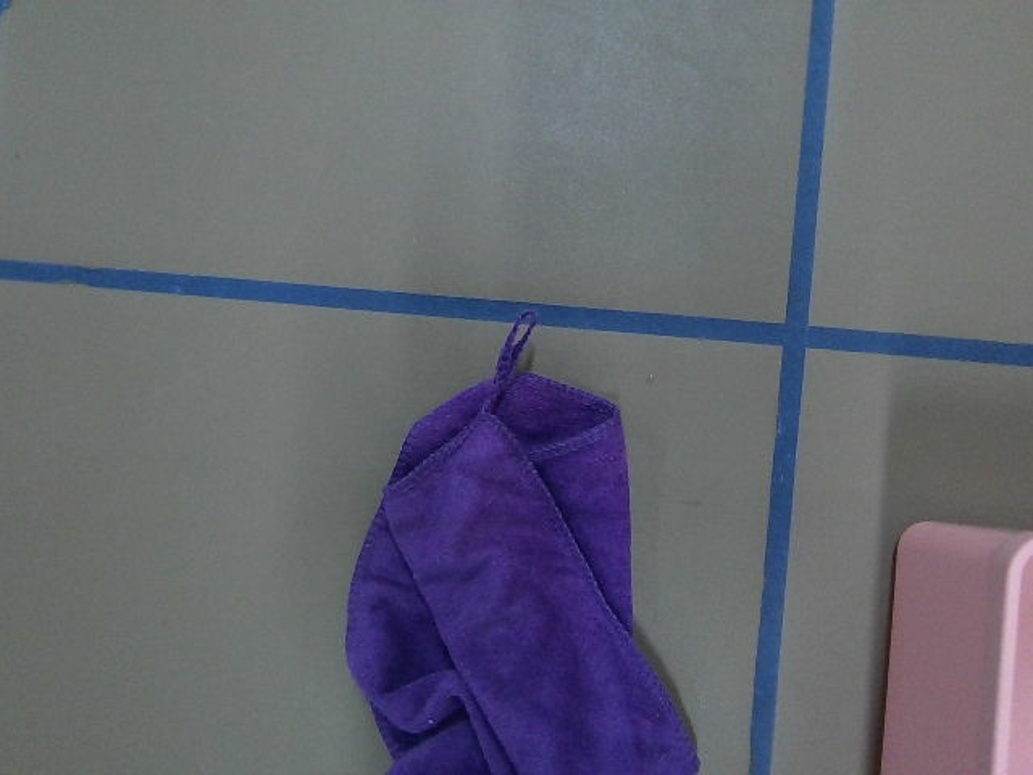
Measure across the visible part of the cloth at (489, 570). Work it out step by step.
Real size ≈ 12.9 cm
Edge pixels: (348, 603), (628, 539)
Apparent size = √((628 − 348)² + (603 − 539)²) = 287 px
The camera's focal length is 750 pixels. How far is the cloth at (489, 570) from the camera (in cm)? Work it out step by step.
Distance from the camera = focal length × real size / apparent size = 750 × 12.9 / 287 = 33.7 cm
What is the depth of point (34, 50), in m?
0.369
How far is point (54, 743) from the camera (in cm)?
35.0
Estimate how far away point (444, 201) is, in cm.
34.9
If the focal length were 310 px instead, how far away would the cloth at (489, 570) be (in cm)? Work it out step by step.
Distance from the camera = focal length × real size / apparent size = 310 × 12.9 / 287 = 13.9 cm
